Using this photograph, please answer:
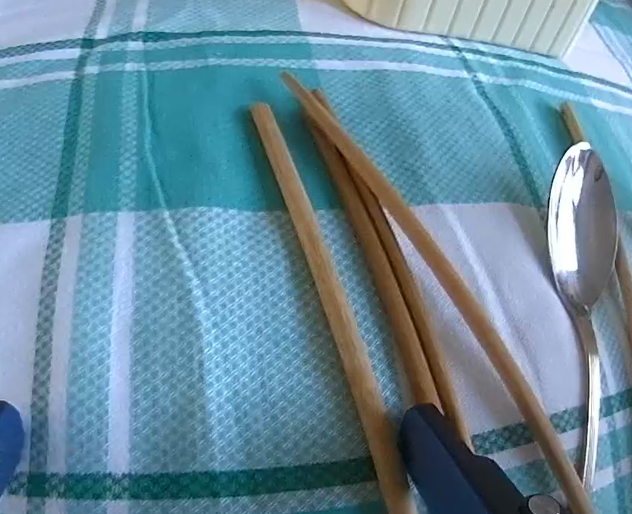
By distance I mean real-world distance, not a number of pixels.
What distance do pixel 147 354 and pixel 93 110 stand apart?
0.311 feet

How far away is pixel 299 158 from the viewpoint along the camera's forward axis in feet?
0.508

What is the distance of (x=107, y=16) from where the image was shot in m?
0.181

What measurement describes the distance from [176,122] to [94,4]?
100 millimetres

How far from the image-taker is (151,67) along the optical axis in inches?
6.55

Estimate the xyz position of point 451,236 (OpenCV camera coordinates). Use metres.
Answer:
(0.045, -0.007, 0.151)

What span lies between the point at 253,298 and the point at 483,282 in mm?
74

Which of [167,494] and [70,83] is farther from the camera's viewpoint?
[70,83]

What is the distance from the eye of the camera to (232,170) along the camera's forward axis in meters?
0.147

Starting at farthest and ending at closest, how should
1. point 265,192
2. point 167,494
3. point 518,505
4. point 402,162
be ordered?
point 402,162 > point 265,192 > point 167,494 > point 518,505

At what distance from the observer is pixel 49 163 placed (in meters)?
0.135

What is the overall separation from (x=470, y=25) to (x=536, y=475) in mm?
206

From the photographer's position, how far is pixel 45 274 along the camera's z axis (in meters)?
0.116

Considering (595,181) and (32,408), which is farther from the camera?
(595,181)

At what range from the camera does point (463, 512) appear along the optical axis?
8.1 centimetres

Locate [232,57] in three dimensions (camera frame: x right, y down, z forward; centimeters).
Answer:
(-3.1, -8.1, 17.6)

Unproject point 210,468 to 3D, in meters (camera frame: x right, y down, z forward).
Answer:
(-0.023, 0.050, 0.101)

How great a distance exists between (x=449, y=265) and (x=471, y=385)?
36mm

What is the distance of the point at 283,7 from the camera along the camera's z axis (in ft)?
0.675

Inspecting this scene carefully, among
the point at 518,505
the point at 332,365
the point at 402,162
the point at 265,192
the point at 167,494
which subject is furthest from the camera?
the point at 402,162

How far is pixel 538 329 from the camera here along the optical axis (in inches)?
5.52

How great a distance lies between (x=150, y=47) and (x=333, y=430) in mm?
162

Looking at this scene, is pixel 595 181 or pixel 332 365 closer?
pixel 332 365
